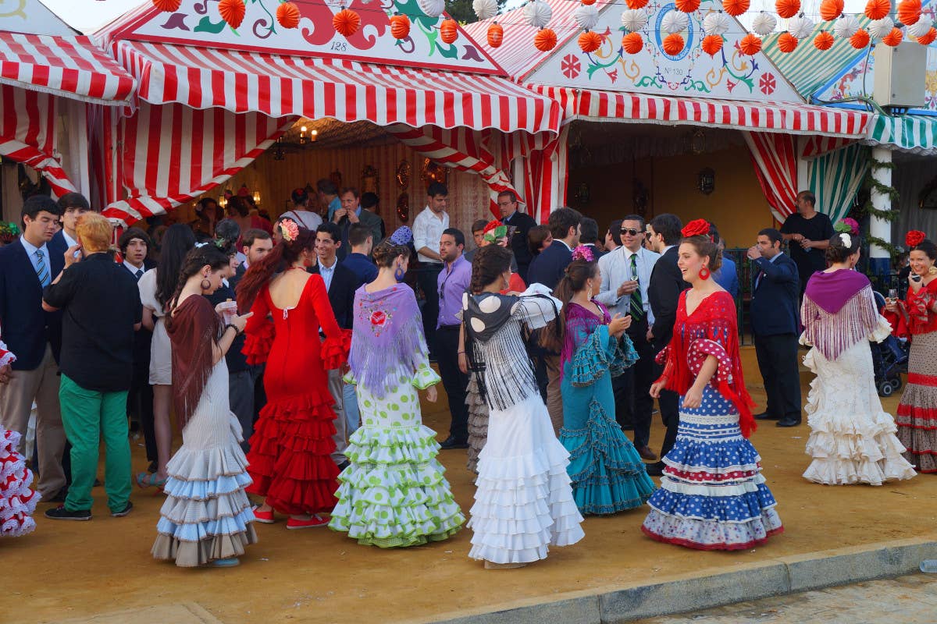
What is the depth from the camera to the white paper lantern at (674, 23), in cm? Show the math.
Edges: (661, 22), (688, 22)
Physical size across the view ≈ 32.0 cm
Apparent size = 688 - 661 = 27 px
Focal length ≈ 1000 px
Distance = focal length × physical size / apparent size = 1000 × 32.0 / 27 = 1185.2 cm
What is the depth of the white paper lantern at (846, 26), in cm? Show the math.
Edges: (833, 26), (860, 26)
Physical size across the view ≈ 28.9 cm
Apparent size = 860 - 833 = 27 px
Distance = focal length × physical size / apparent size = 1000 × 28.9 / 27 = 1070.4 cm
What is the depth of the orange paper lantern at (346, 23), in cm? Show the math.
Edges: (346, 8), (346, 37)
Physical size across the view ≈ 27.5 cm
Apparent size = 37 - 8 = 29 px
Distance = focal length × physical size / apparent size = 1000 × 27.5 / 29 = 948.3 cm
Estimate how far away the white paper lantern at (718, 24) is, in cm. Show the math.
Edges: (702, 23), (730, 23)
Physical size across the view ≈ 31.0 cm
Apparent size = 730 - 702 = 28 px
Distance = focal length × physical size / apparent size = 1000 × 31.0 / 28 = 1107.1 cm
